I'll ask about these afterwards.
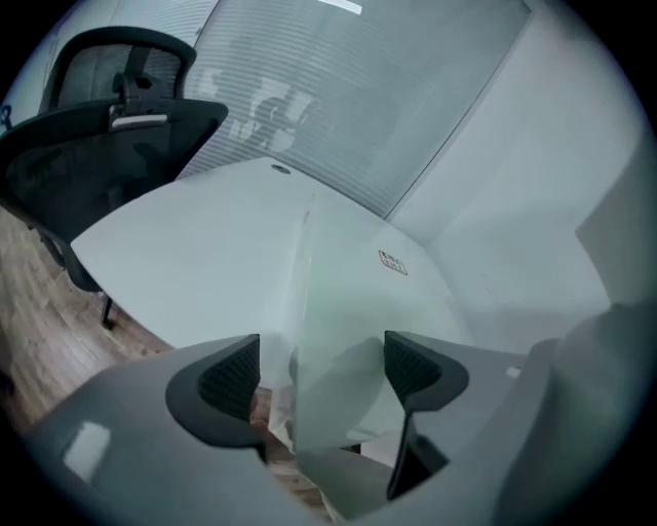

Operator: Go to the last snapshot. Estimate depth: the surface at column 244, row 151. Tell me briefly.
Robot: Depth: 48.3 cm.
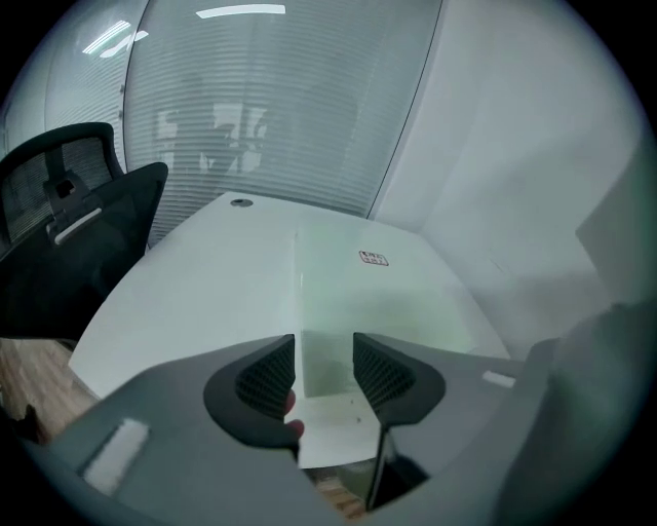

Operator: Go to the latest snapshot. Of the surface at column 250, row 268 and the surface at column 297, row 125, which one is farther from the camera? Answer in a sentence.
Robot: The surface at column 297, row 125, it's more distant.
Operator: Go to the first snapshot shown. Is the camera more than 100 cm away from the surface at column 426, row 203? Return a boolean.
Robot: False
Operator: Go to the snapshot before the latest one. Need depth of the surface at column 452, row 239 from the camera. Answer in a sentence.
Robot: The depth is 59.2 cm.
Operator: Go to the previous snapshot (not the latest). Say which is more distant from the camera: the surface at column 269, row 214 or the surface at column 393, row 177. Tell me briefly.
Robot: The surface at column 393, row 177, I'd say.
